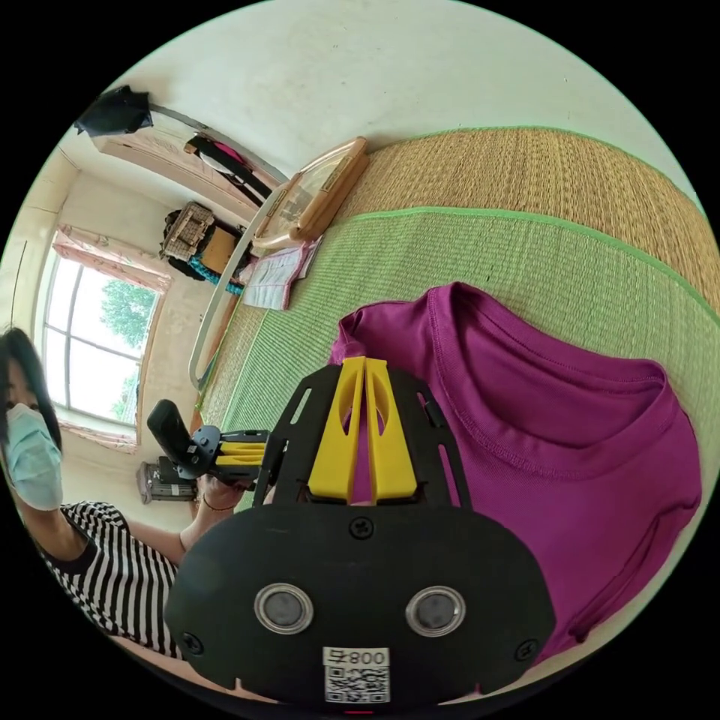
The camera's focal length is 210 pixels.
Operator: I'm wondering how far pixel <281, 540> is from pixel <479, 204>. Report lengths in m.
Robot: 0.312
Operator: How far would I have to move to get from pixel <457, 397> to pixel <409, 198> in a straight line in m?
Robot: 0.283
Operator: Tell me which of pixel <281, 540> and pixel <409, 198> is more distant from the lens.
Robot: pixel <409, 198>
